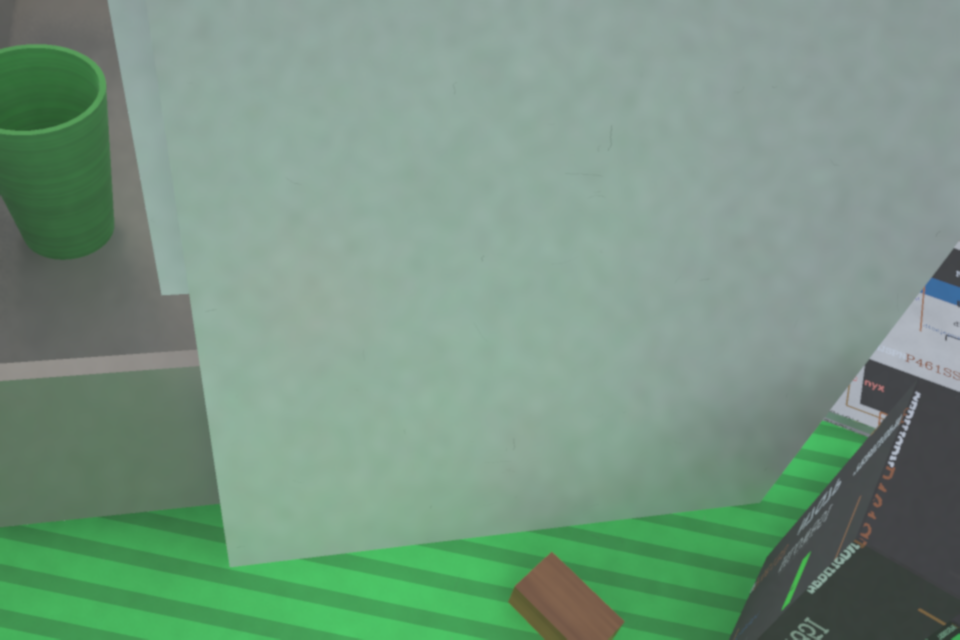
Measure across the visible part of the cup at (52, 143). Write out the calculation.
Real size: about 11.4 cm
Endpoints: (47, 45), (60, 259)
Size in the image = sqrt((60 - 47)^2 + (259 - 45)^2) = 214 px
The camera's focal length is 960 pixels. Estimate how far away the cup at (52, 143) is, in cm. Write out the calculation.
Depth = focal length * real size / size in the image = 960 * 11.4 / 214 = 51.1 cm
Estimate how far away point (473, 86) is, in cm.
25.9
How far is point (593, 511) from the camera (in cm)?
48.9
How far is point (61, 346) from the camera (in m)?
0.50
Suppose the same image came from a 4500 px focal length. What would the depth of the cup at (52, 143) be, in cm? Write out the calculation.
Depth = focal length * real size / size in the image = 4500 * 11.4 / 214 = 239.7 cm
